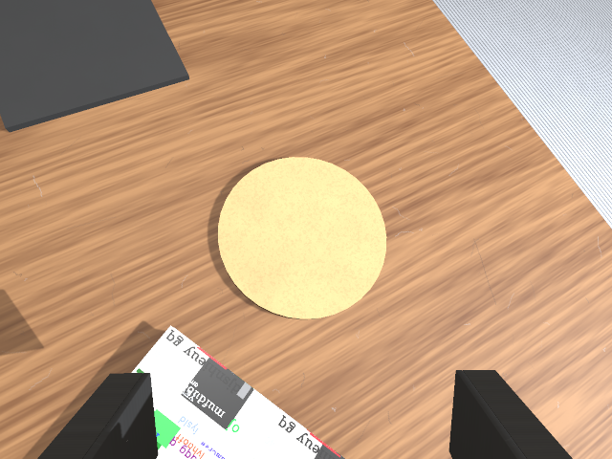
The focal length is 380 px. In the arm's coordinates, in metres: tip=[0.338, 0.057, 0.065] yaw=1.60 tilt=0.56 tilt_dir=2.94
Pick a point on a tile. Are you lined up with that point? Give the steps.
Tile: at (79, 56)
Where the gripper would land: (274, 388)
Gap right in the image ≈ -0.121 m
Gap up in the image ≈ 0.185 m
Image right, in the arm's axes = (cos(yaw), sin(yaw)) = (cos(1.60), sin(1.60)) = (-0.029, 1.000)
Image up, in the arm's axes = (-sin(yaw), cos(yaw)) = (-1.000, -0.029)
Move = gap right · image right + gap up · image up = -0.121 · (-0.029, 1.000) + 0.185 · (-1.000, -0.029) = (-0.181, -0.126) m
Target = tip + move = (0.338, 0.057) + (-0.181, -0.126) = (0.157, -0.069) m
Distance to move = √((-0.181)² + (-0.126)²) = 0.221 m
Lined up (within 0.02 m)? 0.221 ≥ 0.02, so no
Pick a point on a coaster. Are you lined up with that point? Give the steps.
Coaster: at (301, 238)
Where the gripper would land: (274, 388)
Gap right in the image ≈ 0.013 m
Gap up in the image ≈ 0.077 m
Image right, in the arm's axes = (cos(yaw), sin(yaw)) = (cos(1.60), sin(1.60)) = (-0.029, 1.000)
Image up, in the arm's axes = (-sin(yaw), cos(yaw)) = (-1.000, -0.029)
Move = gap right · image right + gap up · image up = 0.013 · (-0.029, 1.000) + 0.077 · (-1.000, -0.029) = (-0.077, 0.011) m
Target = tip + move = (0.338, 0.057) + (-0.077, 0.011) = (0.261, 0.068) m
Distance to move = √((-0.077)² + 0.011²) = 0.078 m
Lined up (within 0.02 m)? 0.078 ≥ 0.02, so no
